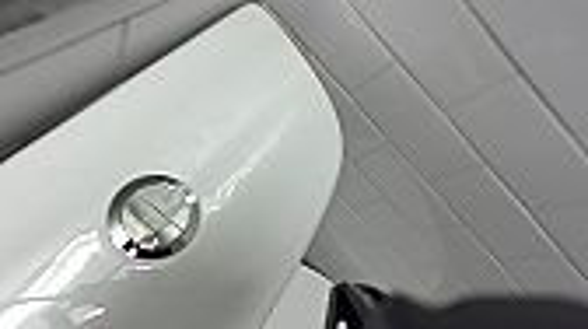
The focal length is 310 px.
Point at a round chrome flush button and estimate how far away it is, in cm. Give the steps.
Location: (155, 215)
Edge pixels: (154, 176), (154, 257)
Span in the image = 257 − 176 = 81 px
Real span ≈ 6.0 cm
Depth = focal length × real span ÷ span in the image = 310 × 6.0 ÷ 81 = 23.0 cm
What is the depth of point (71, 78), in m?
0.225
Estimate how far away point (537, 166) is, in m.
0.330
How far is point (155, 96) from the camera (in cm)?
26.5
